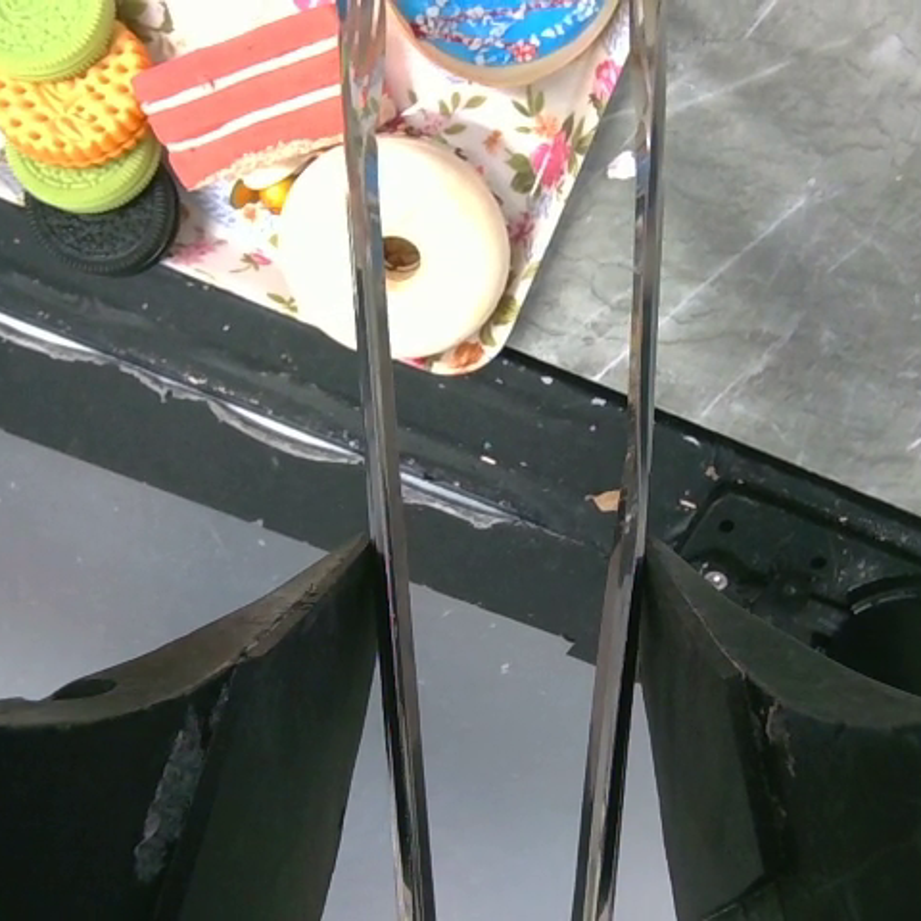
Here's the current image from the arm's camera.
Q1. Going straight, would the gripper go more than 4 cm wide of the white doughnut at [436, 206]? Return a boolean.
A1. false

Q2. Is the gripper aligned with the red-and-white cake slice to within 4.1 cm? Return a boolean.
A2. false

